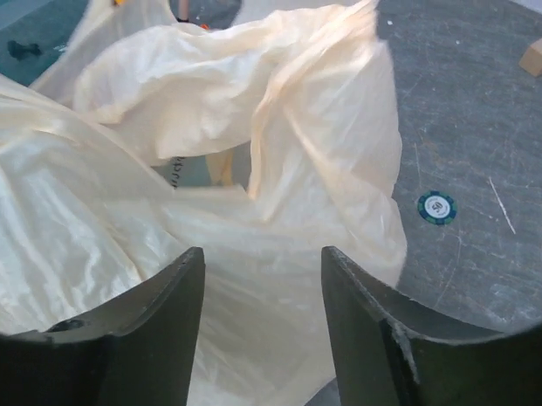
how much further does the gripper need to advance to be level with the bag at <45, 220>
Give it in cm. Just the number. 1.2
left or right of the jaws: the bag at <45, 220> left
